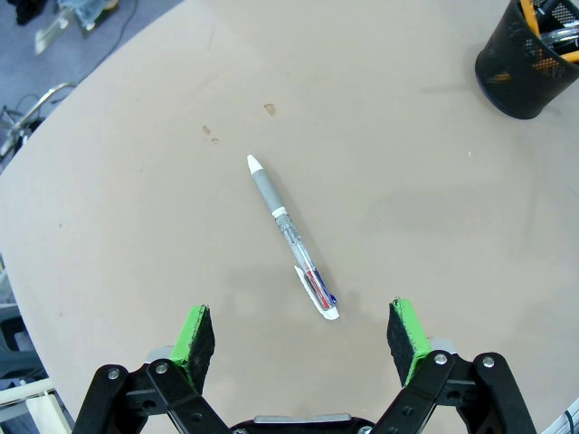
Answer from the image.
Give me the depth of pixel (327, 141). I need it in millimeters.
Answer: Looks like 254 mm.
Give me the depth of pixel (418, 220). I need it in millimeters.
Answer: Looks like 237 mm.
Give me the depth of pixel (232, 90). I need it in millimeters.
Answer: Looks like 271 mm.
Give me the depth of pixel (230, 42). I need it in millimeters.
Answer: Looks like 278 mm.
